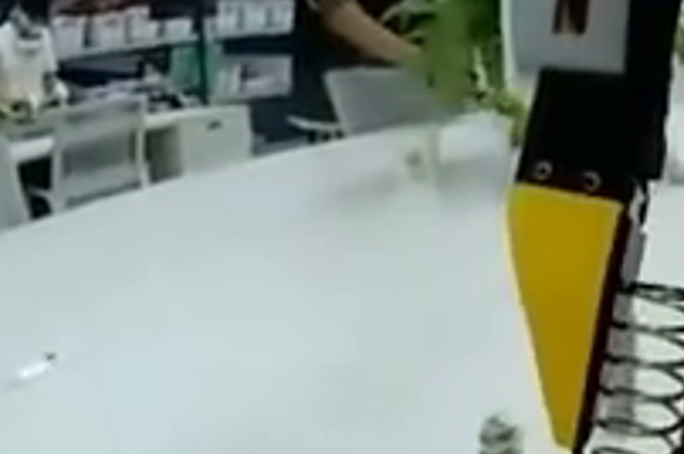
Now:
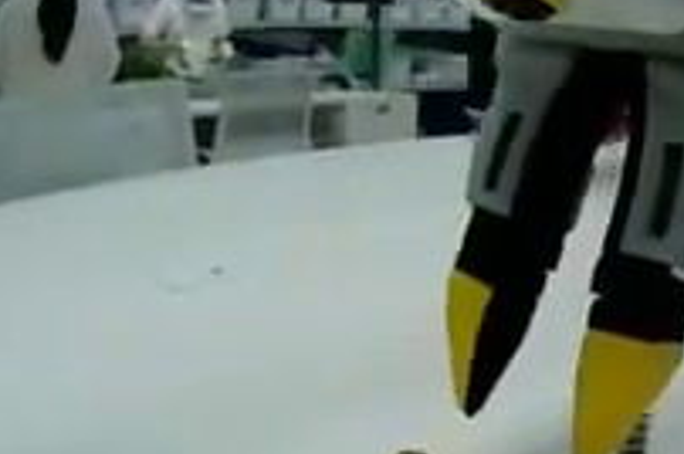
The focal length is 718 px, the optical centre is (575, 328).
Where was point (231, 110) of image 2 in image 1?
[65, 146]
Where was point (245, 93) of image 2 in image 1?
[78, 126]
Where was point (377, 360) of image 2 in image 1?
[226, 440]
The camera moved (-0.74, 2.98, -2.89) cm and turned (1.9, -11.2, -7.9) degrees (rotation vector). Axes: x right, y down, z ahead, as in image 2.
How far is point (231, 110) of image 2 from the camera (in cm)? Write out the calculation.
Match in image 1: (65, 146)
Lens distortion: too large to triangulate
Estimated depth ≈ 263.0 cm
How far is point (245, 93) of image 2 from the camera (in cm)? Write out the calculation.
Match in image 1: (78, 126)
Lens distortion: too large to triangulate
Estimated depth ≈ 265.9 cm
